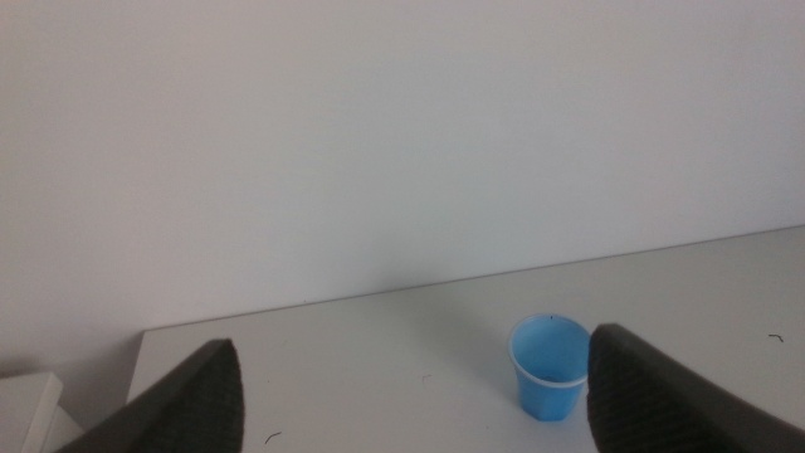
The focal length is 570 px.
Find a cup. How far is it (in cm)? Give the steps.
Position in the image: (550, 369)
Edges: (549, 315), (549, 422)
Apparent size = 422 − 315 = 107 px
Real size ≈ 9.4 cm
Depth = focal length × real size ÷ apparent size = 570 × 9.4 ÷ 107 = 50.1 cm
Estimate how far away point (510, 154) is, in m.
0.54
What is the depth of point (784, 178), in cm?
60.8
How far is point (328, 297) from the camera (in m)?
0.64
